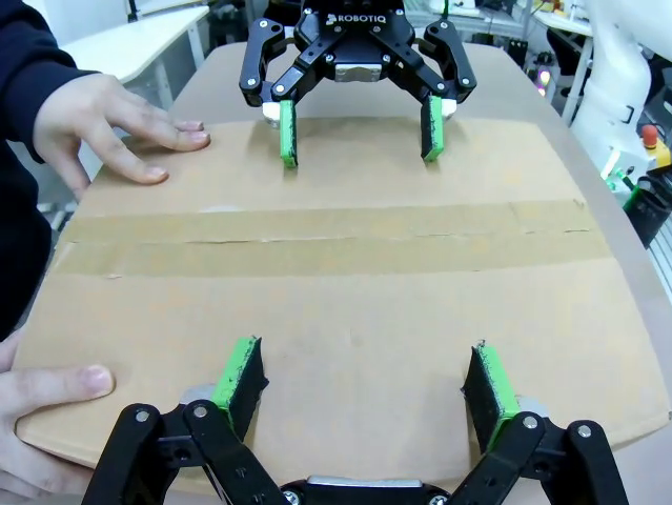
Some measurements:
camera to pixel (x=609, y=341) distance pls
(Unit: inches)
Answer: around 5.9 inches
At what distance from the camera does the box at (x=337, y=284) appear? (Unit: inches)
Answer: around 7.1 inches
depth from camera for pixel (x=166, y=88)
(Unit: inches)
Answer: around 38.2 inches
